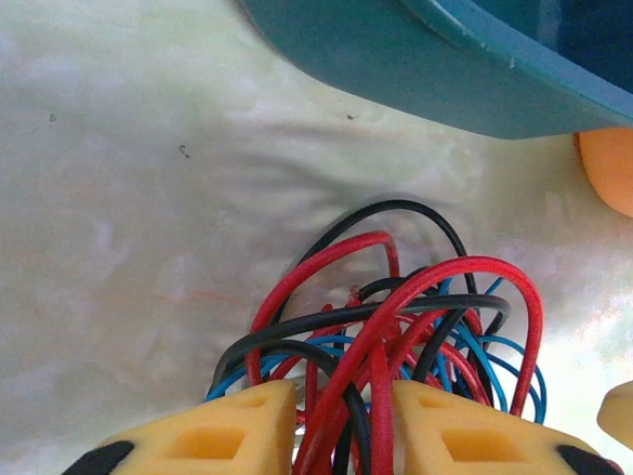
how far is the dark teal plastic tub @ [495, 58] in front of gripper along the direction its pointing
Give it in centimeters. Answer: 1.4 centimetres
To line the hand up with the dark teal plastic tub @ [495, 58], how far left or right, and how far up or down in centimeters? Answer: right by 2.7 centimetres / up by 6.4 centimetres
